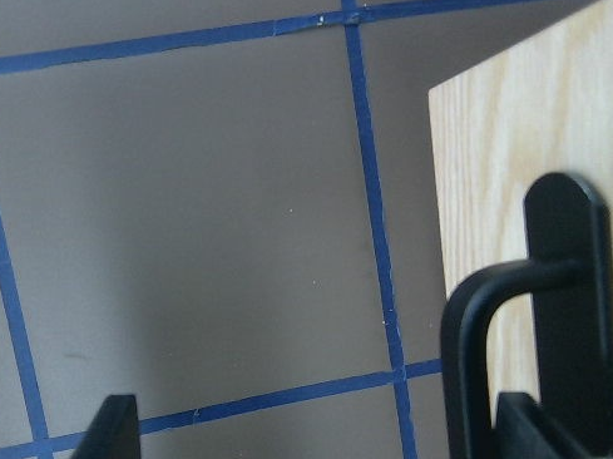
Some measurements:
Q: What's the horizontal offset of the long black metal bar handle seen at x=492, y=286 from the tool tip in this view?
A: Maybe 4.5 centimetres to the right.
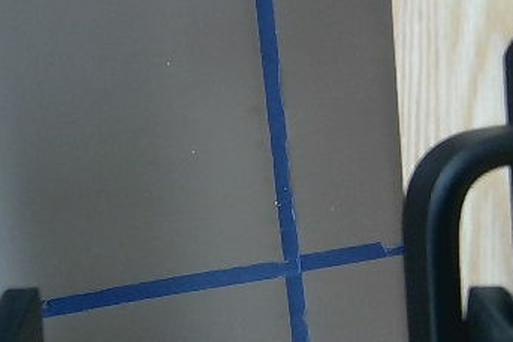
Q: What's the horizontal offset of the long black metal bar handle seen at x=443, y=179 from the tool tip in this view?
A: Maybe 3.8 centimetres to the right.
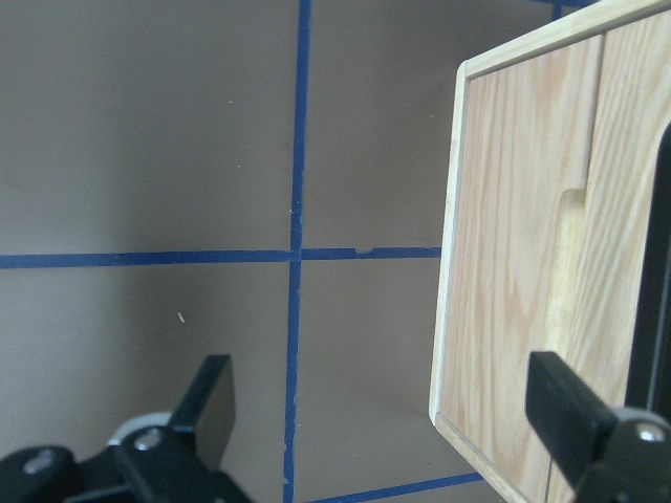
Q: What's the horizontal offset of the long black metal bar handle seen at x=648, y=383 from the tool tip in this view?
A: Maybe 11.9 centimetres to the right.
